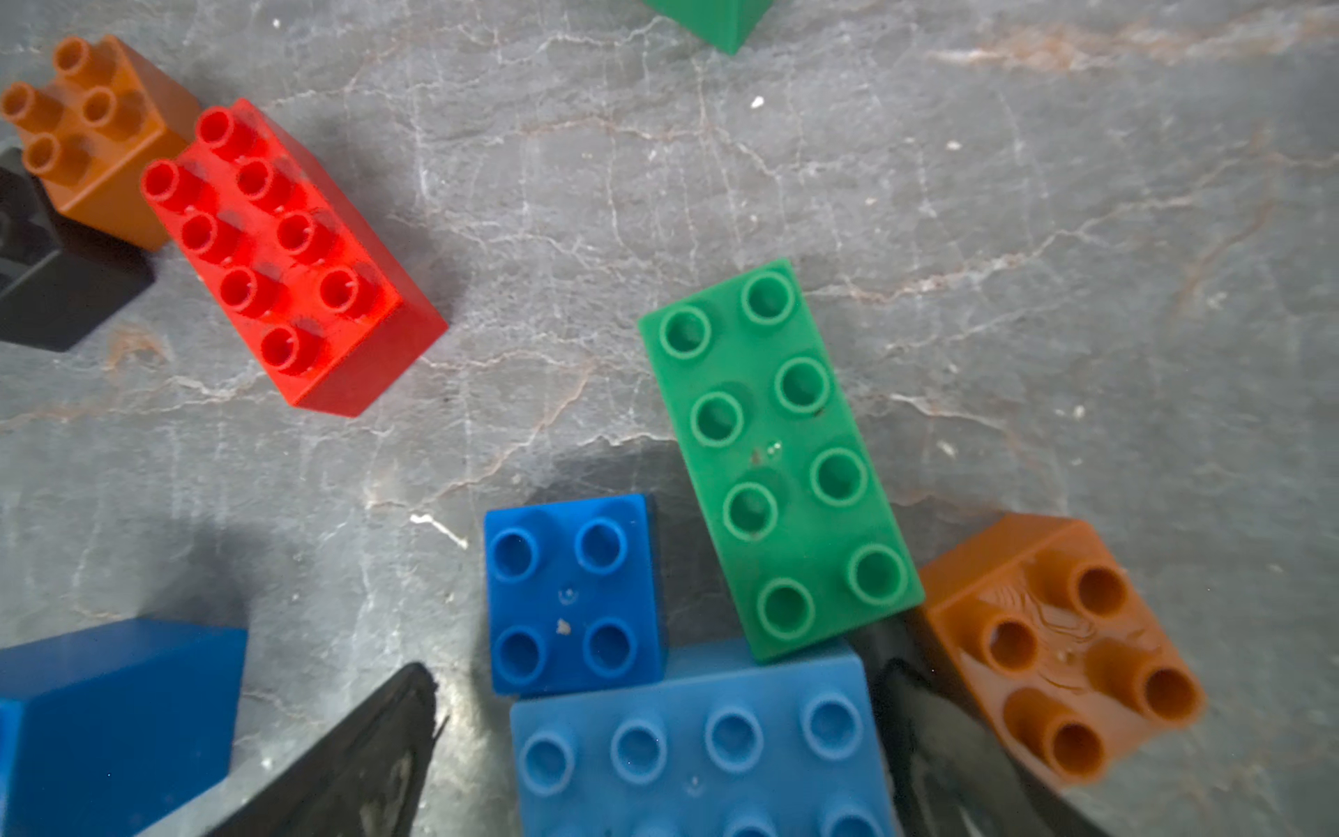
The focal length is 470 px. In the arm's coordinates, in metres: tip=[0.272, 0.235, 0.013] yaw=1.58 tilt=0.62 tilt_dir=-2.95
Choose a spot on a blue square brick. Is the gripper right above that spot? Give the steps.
Blue square brick: at (573, 594)
Spot straight below the gripper: (658, 684)
Offset right in the picture ≈ -0.015 m
Offset up in the picture ≈ 0.019 m
Picture right, in the arm's axes = (cos(yaw), sin(yaw)) = (cos(1.58), sin(1.58)) = (-0.009, 1.000)
Picture up, in the arm's axes = (-sin(yaw), cos(yaw)) = (-1.000, -0.009)
Move = offset right * picture right + offset up * picture up = -0.015 * (-0.009, 1.000) + 0.019 * (-1.000, -0.009) = (-0.019, -0.015) m
New position = tip + move = (0.272, 0.235) + (-0.019, -0.015) = (0.253, 0.220) m
Distance to move = sqrt((-0.019)^2 + (-0.015)^2) = 0.024 m
Lined up (within 0.02 m)? 0.024 >= 0.02, so no
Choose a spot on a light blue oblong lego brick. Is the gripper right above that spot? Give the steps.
Light blue oblong lego brick: at (699, 748)
Spot straight below the gripper: (658, 684)
Offset right in the picture ≈ 0.008 m
Offset up in the picture ≈ -0.004 m
Picture right, in the arm's axes = (cos(yaw), sin(yaw)) = (cos(1.58), sin(1.58)) = (-0.009, 1.000)
Picture up, in the arm's axes = (-sin(yaw), cos(yaw)) = (-1.000, -0.009)
Move = offset right * picture right + offset up * picture up = 0.008 * (-0.009, 1.000) + (-0.004) * (-1.000, -0.009) = (0.004, 0.008) m
New position = tip + move = (0.272, 0.235) + (0.004, 0.008) = (0.276, 0.243) m
Distance to move = sqrt(0.004^2 + 0.008^2) = 0.009 m
Lined up (within 0.02 m)? 0.009 < 0.02, so yes
